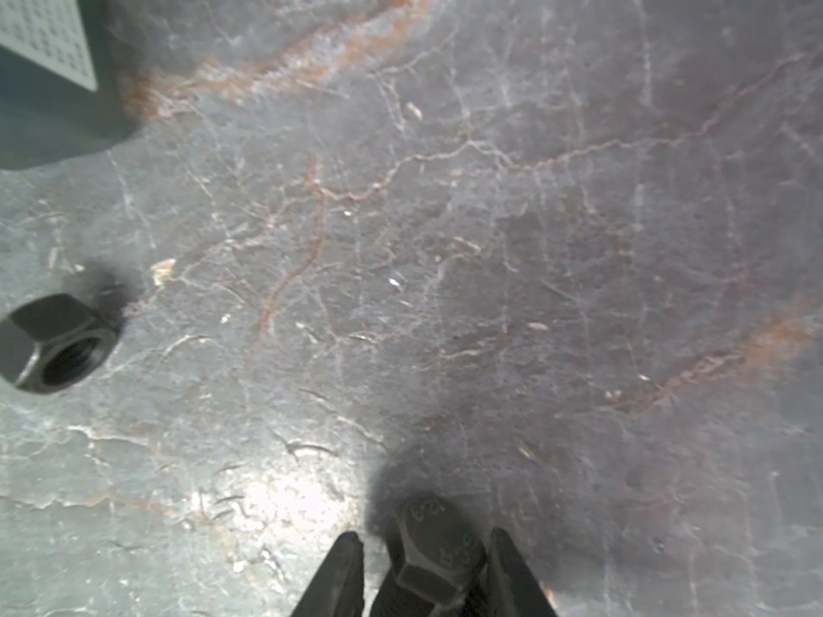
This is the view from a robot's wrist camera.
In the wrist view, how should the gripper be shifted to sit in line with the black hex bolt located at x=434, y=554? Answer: right by 0.3 centimeters / up by 0.5 centimeters
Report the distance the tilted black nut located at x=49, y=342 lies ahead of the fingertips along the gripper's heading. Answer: 1.7 centimeters
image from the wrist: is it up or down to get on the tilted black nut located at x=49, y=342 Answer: up
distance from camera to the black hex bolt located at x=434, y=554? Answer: 9.0 centimeters
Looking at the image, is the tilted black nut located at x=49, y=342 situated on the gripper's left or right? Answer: left
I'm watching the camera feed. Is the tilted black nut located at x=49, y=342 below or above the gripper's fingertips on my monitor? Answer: above
